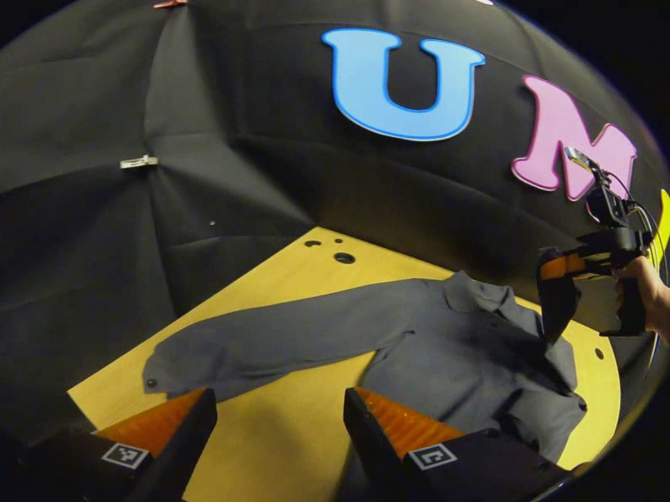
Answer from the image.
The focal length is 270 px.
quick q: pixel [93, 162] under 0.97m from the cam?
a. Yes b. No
a.
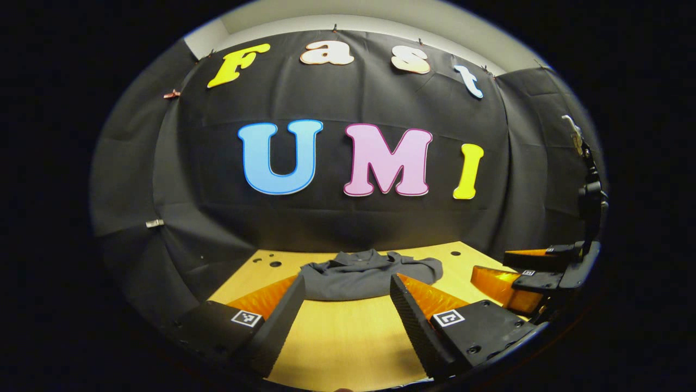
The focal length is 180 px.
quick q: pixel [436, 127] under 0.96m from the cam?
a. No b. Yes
b.
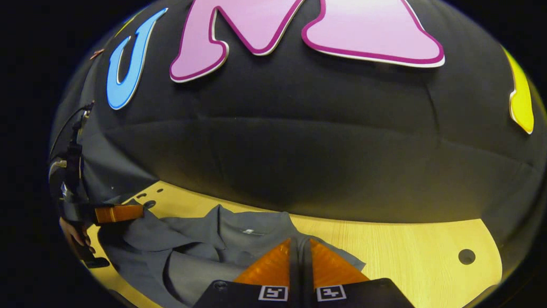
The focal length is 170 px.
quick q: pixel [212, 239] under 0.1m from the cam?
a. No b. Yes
a.
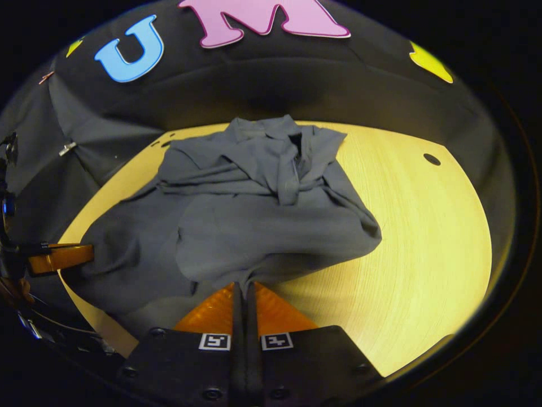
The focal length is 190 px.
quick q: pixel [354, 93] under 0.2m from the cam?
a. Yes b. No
b.
